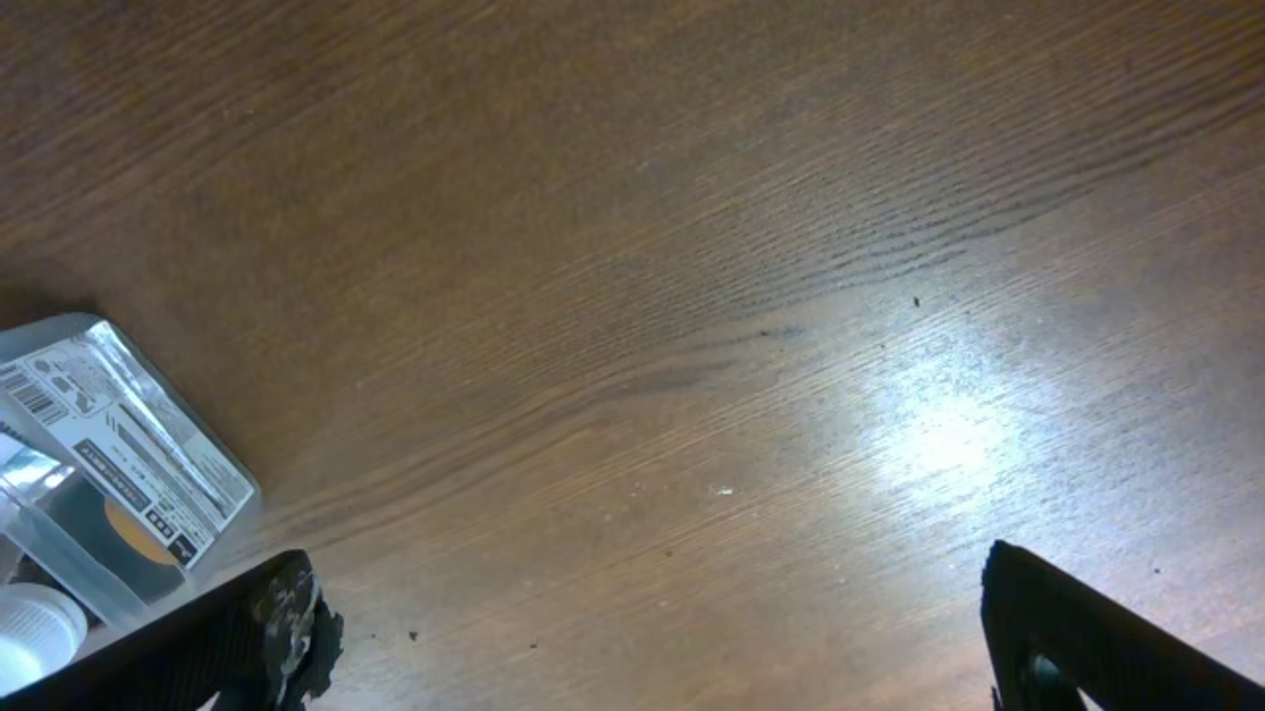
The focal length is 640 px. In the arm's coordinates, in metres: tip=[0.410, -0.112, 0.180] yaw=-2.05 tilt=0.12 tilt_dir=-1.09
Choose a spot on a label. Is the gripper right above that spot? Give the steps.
Label: at (85, 392)
Going straight down, the gripper lands at: (598, 291)
Gap right in the picture ≈ -0.185 m
Gap up in the picture ≈ -0.025 m
Picture right, in the arm's axes = (cos(yaw), sin(yaw)) = (cos(-2.05), sin(-2.05)) = (-0.461, -0.887)
Picture up, in the arm's axes = (-sin(yaw), cos(yaw)) = (0.887, -0.461)
Move = gap right · picture right + gap up · picture up = -0.185 · (-0.461, -0.887) + (-0.025) · (0.887, -0.461) = (0.063, 0.176) m
Goal = tip + move = (0.410, -0.112) + (0.063, 0.176) = (0.473, 0.064) m
Distance to move = √(0.063² + 0.176²) = 0.187 m
Lined up (within 0.02 m)? 0.187 ≥ 0.02, so no
